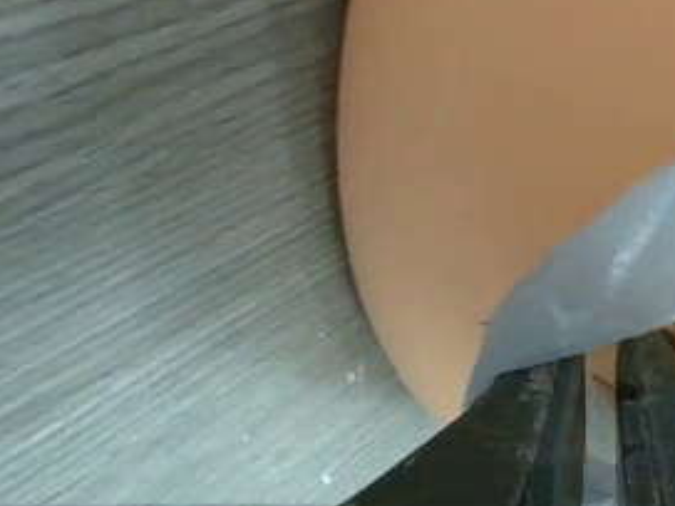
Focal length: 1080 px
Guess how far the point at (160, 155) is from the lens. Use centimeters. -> Depth: 16.5 centimeters.
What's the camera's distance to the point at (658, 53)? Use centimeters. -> 13.8 centimeters or so.
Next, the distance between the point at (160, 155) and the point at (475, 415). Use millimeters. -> Around 77 millimeters.
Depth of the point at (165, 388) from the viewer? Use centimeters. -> Close to 18.2 centimeters.
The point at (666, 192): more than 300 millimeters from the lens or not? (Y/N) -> N
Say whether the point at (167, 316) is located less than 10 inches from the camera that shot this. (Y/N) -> Y
